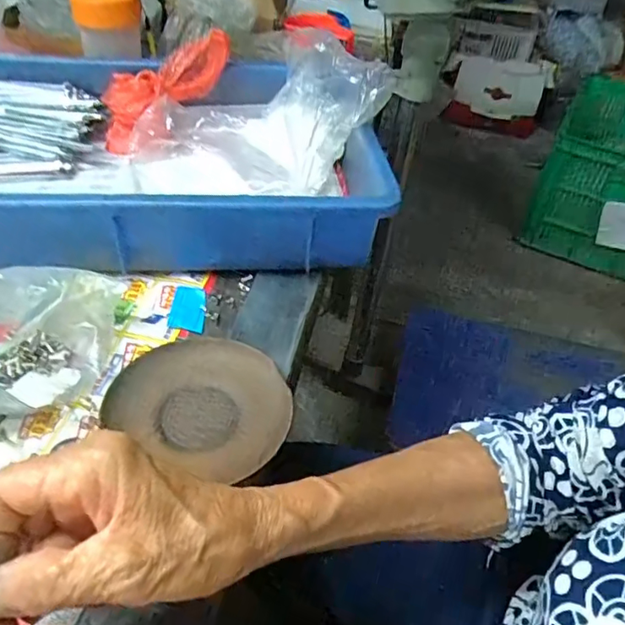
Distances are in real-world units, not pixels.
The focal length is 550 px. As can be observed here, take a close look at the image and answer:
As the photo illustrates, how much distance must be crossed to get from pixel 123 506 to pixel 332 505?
0.092 m

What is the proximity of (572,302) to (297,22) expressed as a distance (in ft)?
4.518

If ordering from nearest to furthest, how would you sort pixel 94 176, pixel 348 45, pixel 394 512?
pixel 394 512, pixel 94 176, pixel 348 45

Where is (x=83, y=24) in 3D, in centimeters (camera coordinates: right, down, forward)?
(-25.8, -32.5, 61.6)

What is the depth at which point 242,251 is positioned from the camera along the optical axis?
44.5 centimetres

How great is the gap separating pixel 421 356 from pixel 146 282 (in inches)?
34.02

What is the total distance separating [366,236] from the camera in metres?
0.440

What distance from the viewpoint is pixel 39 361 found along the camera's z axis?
0.382m

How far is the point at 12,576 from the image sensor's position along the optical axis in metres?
0.192

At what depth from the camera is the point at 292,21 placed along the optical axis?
2.844ft

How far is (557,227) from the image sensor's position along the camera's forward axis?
5.745 feet

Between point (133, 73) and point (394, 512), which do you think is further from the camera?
point (133, 73)

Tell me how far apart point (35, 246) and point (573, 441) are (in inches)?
15.77

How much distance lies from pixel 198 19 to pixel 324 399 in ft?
2.611

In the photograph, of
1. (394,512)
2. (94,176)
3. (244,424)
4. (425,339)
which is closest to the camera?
(394,512)

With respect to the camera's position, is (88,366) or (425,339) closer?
(88,366)

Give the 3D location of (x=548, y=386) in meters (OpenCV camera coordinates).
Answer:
(0.521, 0.163, 1.209)

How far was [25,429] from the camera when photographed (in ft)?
1.131

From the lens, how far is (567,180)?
5.336ft

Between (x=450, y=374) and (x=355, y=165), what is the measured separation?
2.496 feet

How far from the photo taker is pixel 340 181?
574mm

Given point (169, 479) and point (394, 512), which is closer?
point (169, 479)

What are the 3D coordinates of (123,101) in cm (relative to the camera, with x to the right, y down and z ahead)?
(-20.0, -22.3, 58.1)
